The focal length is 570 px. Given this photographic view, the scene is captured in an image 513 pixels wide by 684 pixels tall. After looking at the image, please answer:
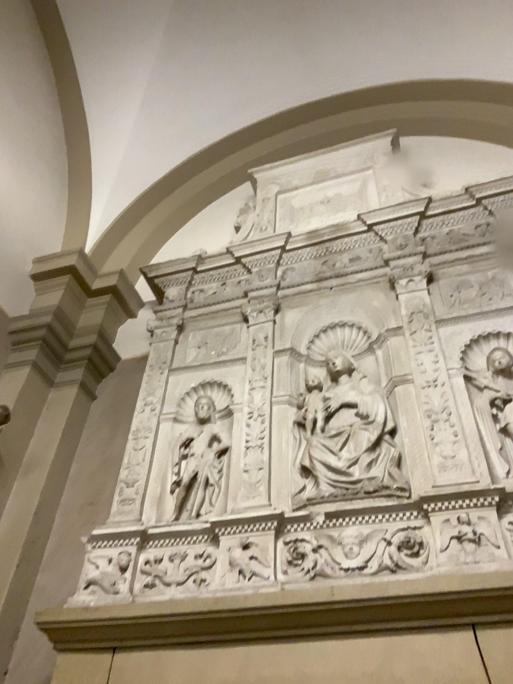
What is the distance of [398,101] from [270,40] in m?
1.05

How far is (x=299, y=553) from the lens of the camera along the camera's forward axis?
2066 millimetres

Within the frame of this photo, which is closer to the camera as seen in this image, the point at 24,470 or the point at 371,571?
the point at 371,571

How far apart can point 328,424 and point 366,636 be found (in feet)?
2.86

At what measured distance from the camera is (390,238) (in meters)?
3.15

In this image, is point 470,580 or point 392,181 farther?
point 392,181

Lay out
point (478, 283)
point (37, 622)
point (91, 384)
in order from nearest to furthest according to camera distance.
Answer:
point (37, 622), point (478, 283), point (91, 384)

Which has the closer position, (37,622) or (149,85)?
(37,622)

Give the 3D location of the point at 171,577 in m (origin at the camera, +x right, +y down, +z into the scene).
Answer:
(-0.33, 0.89, 2.17)

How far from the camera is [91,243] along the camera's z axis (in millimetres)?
3975

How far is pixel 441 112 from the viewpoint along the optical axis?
4004mm

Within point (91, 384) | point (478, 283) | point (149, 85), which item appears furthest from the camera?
point (149, 85)

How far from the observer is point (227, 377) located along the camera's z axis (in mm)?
2875

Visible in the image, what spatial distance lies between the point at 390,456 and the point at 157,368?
4.40 feet

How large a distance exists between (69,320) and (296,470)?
1762 millimetres

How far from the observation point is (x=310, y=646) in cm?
181

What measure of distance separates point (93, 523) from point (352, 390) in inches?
52.8

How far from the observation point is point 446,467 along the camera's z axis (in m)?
2.15

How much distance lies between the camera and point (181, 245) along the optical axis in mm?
4141

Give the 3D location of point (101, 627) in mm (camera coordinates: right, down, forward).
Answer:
(-541, 997, 1993)

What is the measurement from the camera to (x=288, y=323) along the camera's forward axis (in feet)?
9.94

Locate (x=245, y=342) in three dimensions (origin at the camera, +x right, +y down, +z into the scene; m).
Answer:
(-0.06, 0.01, 3.02)

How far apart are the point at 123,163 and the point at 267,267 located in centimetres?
159
